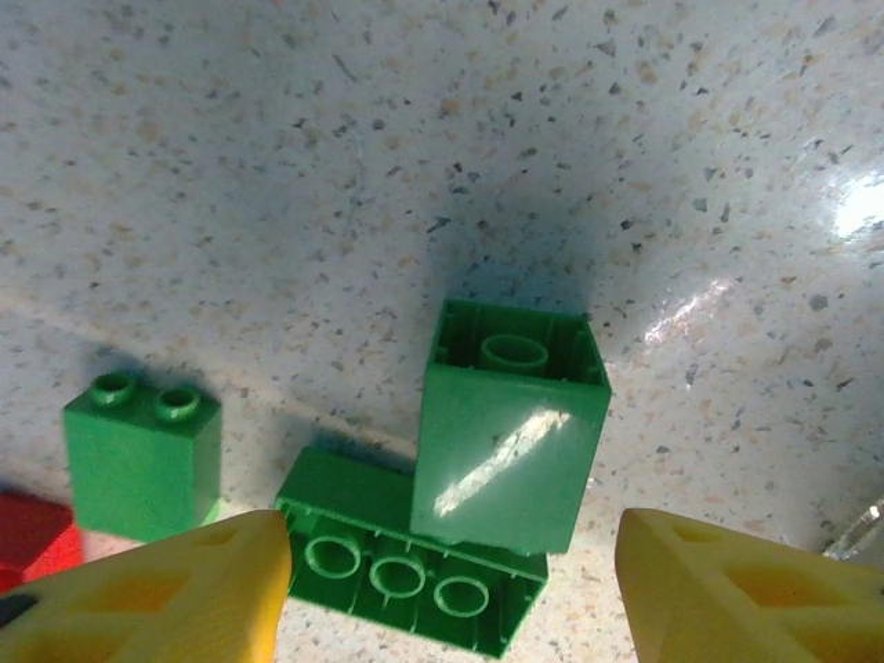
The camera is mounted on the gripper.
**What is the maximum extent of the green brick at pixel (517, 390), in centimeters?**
4.8 centimeters.

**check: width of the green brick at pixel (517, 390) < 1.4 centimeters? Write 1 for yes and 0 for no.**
0

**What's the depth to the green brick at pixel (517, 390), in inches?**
3.6 inches.

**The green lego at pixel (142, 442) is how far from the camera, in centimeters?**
12.5 centimeters.

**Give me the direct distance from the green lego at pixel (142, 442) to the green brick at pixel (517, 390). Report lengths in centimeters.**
9.0 centimeters.

